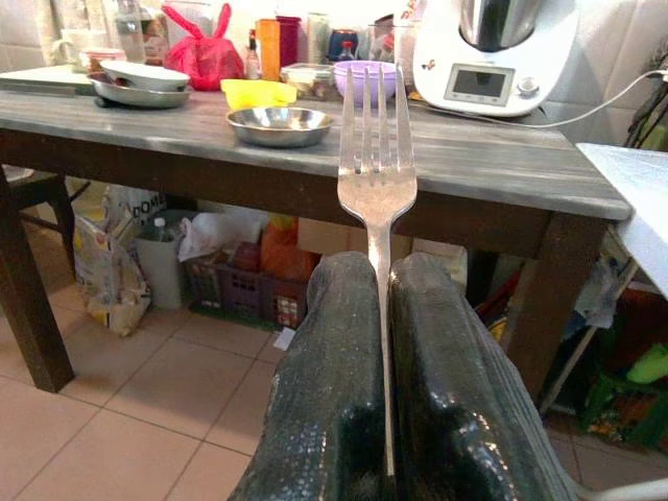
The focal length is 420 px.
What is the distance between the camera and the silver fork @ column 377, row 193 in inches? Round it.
Around 5 in
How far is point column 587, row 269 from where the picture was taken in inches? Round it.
Around 20 in
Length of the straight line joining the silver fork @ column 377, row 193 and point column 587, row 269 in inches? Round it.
Around 19 in
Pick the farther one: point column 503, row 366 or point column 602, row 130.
Point column 602, row 130
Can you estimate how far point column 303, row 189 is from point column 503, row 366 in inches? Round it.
Around 21 in
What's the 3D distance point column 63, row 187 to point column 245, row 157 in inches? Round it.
Around 39 in
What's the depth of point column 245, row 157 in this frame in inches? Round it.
Around 22 in
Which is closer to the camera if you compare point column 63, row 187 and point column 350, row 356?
Point column 350, row 356
